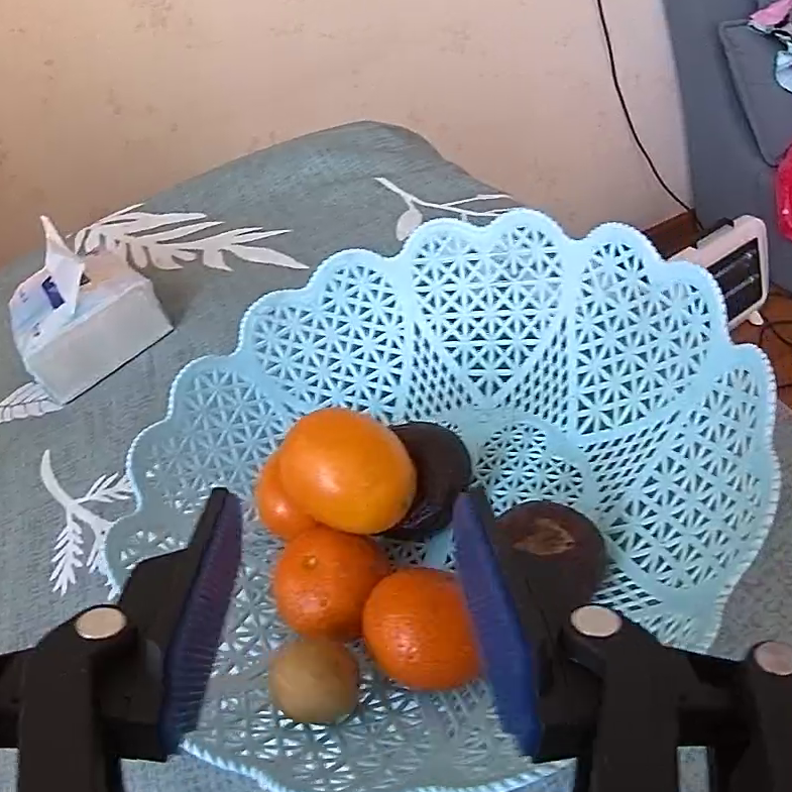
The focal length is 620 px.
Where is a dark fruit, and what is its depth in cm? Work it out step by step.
Location: (441, 456)
Endpoints: (424, 538), (434, 424)
Apparent size = √((434 - 424)² + (538 - 424)²) = 114 px
True size ≈ 3.8 cm
Distance = focal length · true size / apparent size = 620 · 3.8 / 114 = 20.7 cm
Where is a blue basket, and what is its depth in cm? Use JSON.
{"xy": [587, 369], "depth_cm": 22.0}
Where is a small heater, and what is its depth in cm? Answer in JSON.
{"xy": [732, 251], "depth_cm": 107.8}
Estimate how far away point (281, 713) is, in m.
0.156
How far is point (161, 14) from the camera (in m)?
0.993
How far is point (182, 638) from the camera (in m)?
0.077
